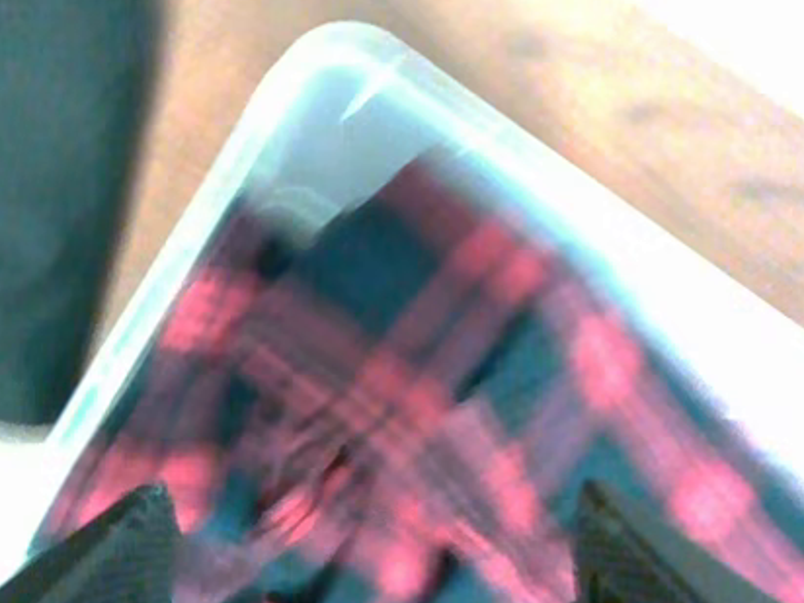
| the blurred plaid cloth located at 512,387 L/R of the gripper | Right. |
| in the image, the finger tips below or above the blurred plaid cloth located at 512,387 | Below. |
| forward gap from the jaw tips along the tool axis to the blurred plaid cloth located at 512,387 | 11 centimetres. |
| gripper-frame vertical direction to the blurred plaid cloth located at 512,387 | Down. |
